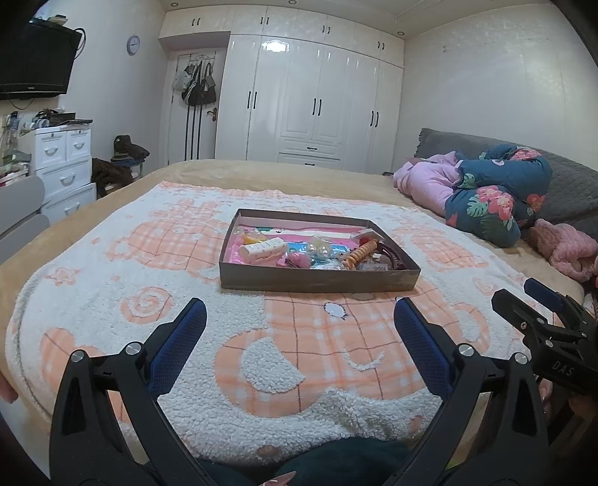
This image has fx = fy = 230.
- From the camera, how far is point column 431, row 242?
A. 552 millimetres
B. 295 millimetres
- A. 552 millimetres
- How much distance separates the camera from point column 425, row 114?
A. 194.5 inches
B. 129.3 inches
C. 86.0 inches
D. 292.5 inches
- C. 86.0 inches
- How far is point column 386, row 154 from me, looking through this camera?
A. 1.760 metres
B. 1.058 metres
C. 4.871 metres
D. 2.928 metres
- D. 2.928 metres
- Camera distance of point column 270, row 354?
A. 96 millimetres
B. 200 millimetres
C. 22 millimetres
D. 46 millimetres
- B. 200 millimetres
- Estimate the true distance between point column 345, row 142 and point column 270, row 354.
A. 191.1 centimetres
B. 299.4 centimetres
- B. 299.4 centimetres
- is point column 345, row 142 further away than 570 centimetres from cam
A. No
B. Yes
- A. No
